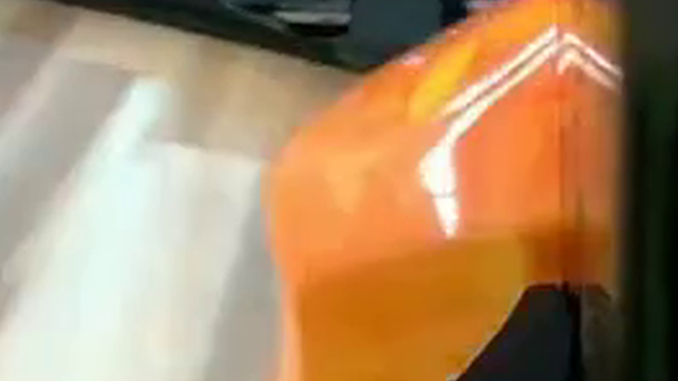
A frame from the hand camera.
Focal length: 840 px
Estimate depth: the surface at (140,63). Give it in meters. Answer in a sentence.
I'd say 0.381 metres.
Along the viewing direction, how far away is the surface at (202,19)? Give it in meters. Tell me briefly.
0.404 metres.
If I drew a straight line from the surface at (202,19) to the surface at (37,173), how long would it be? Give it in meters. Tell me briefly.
0.127 metres
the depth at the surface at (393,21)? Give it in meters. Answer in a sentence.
It's roughly 0.202 metres from the lens.
